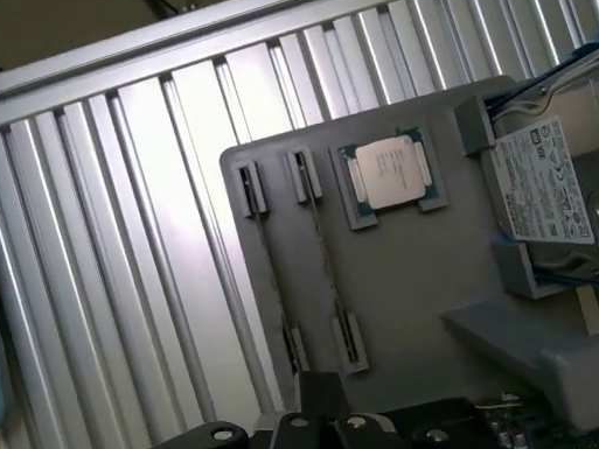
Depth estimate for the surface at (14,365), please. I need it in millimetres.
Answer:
Close to 315 mm.
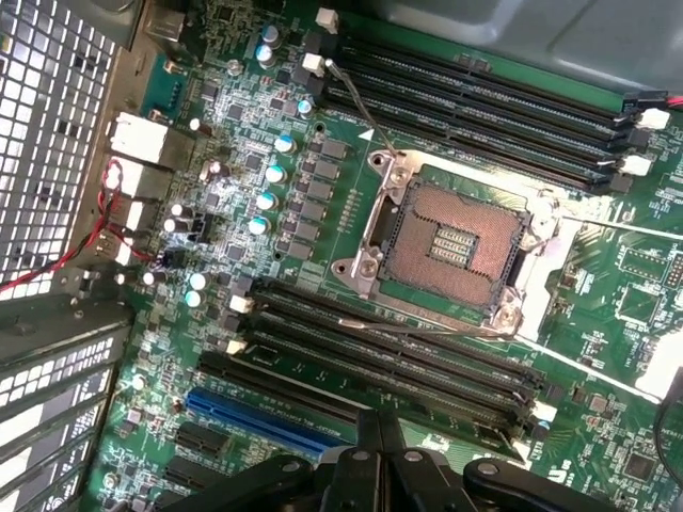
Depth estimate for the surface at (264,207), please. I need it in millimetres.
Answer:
Close to 204 mm.
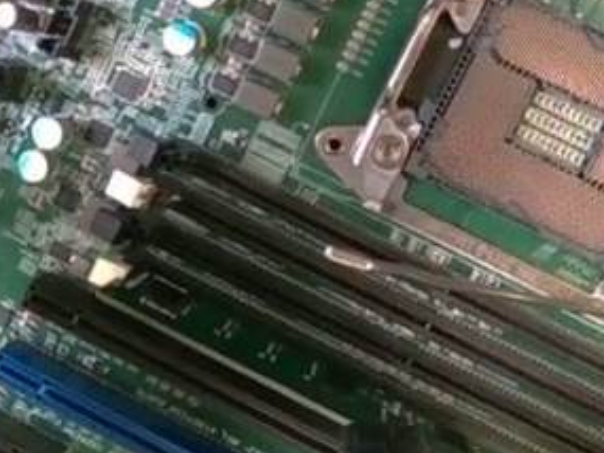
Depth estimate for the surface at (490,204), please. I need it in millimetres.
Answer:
Close to 204 mm.
